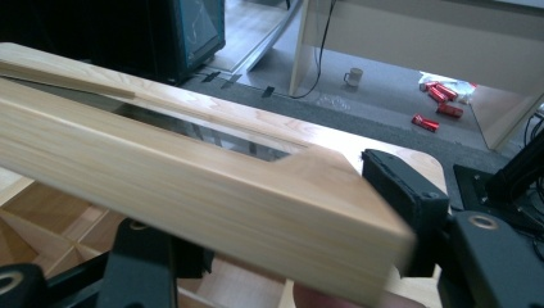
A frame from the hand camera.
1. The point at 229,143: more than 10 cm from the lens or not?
Yes
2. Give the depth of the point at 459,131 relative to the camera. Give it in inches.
About 65 in
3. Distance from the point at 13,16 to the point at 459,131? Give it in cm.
About 233 cm
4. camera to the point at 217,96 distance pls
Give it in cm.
About 166 cm
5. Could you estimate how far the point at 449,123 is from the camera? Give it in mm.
About 1688 mm
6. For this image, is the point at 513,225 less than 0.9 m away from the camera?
No
